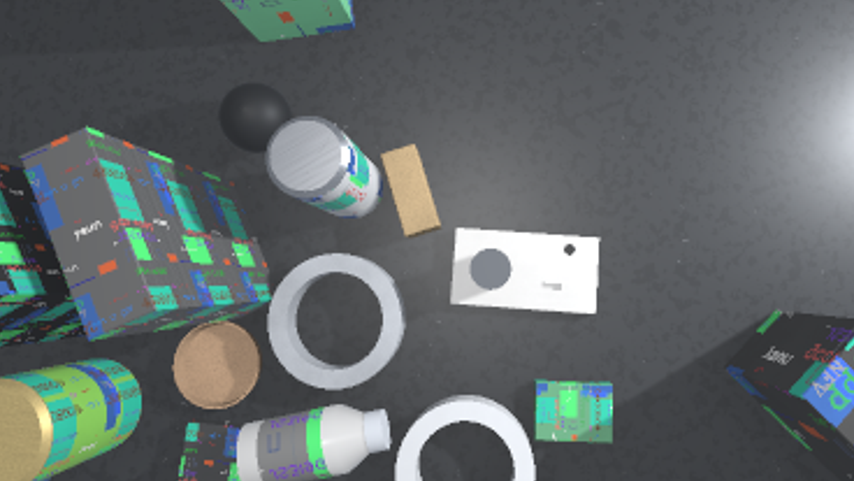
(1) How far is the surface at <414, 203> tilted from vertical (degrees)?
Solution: 90
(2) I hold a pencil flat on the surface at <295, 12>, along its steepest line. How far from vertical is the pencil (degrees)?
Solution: 0
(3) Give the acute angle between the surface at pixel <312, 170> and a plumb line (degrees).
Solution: 90
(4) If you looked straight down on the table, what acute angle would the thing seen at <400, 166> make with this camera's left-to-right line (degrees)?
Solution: 73
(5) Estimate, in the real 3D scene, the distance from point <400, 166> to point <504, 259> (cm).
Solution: 11.3
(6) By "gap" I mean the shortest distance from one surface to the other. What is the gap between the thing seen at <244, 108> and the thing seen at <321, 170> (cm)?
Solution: 3.6
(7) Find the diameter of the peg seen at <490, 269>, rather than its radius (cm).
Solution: 3.1
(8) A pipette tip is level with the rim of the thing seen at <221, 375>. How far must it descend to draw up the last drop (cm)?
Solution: 1.0
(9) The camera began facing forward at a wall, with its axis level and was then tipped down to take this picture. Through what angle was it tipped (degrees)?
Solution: 83
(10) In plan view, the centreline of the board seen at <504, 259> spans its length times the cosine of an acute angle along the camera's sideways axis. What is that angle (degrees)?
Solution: 5
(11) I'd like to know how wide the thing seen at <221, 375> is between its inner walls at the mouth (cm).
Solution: 6.6
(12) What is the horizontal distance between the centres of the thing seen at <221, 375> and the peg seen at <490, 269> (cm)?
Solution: 23.1
